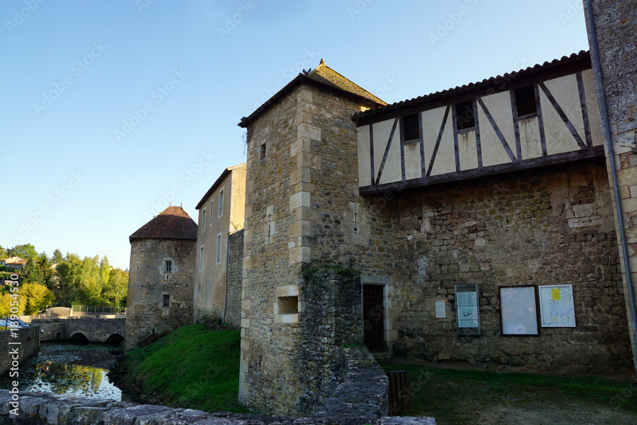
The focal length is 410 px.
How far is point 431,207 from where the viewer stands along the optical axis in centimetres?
898

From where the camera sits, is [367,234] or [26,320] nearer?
[367,234]

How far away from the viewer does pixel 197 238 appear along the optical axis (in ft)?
81.7

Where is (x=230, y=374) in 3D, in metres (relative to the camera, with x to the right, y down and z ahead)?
(-2.48, 4.55, 11.43)

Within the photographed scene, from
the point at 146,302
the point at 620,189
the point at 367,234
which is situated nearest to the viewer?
the point at 620,189

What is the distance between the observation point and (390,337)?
28.9 feet

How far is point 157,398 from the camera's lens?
12.4 meters

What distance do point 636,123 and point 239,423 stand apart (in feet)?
22.4

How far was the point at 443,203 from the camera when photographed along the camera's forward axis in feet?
29.0

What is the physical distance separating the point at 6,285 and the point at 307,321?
106ft

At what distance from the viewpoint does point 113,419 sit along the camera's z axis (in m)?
3.20

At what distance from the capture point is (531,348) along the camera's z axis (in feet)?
24.4

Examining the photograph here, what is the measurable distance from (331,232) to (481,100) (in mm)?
4009

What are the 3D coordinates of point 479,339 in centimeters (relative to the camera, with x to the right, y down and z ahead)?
(318, 249, 799)

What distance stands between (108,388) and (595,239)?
16.1 metres

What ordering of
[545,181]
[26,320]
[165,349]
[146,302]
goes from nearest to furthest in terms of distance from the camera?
[545,181], [165,349], [146,302], [26,320]

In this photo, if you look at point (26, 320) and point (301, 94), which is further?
point (26, 320)

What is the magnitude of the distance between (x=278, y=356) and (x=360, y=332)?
2.24m

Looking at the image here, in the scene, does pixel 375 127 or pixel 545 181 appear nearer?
pixel 545 181

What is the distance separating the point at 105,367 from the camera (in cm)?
1956

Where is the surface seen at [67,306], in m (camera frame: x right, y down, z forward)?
(-27.15, 10.21, 44.00)

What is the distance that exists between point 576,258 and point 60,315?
39.3 meters

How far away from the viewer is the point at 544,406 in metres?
5.79
